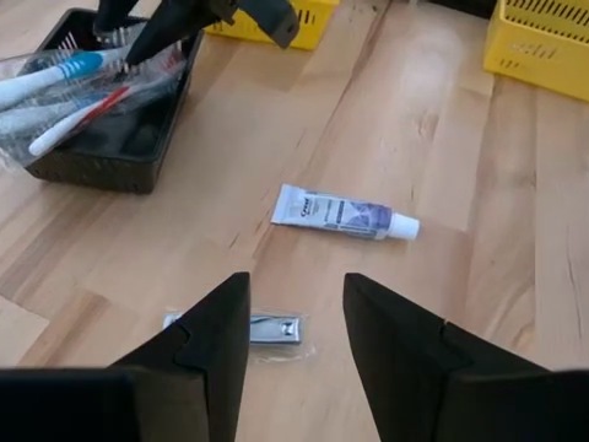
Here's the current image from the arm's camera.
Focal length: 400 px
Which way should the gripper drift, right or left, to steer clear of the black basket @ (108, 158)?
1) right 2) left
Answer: 1)
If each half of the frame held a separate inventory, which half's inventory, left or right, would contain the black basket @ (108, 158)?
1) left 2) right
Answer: 1)
